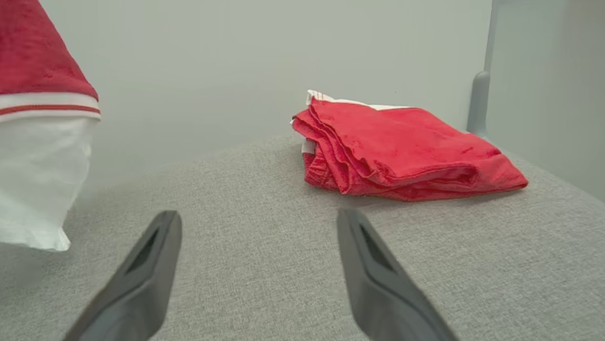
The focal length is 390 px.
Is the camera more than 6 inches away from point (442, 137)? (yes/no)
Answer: yes
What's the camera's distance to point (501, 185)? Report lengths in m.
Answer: 0.319 metres
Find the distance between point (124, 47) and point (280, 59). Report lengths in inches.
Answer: 11.4 inches
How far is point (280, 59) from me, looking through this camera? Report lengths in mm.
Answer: 772 millimetres
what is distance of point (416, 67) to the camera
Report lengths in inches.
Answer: 35.3 inches
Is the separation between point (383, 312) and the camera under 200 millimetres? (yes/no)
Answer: yes
